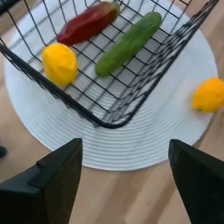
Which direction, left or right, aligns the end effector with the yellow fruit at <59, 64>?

left

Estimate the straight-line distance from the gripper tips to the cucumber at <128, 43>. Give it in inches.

approximately 10.0 in

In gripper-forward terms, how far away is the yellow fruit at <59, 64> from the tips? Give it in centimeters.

approximately 20.2 cm

